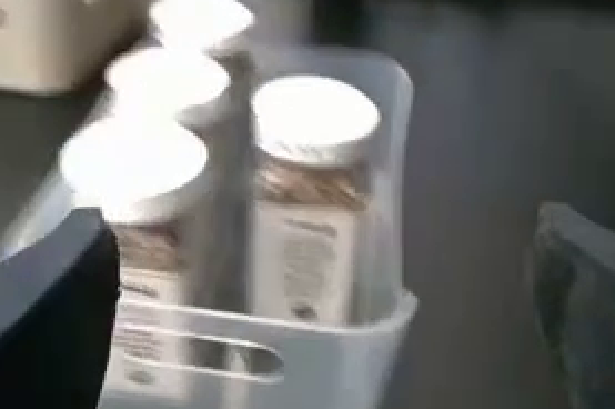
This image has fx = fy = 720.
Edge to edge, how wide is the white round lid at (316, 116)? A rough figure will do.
I'd estimate 0.05 m.

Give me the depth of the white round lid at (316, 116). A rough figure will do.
About 0.29 m from the camera.

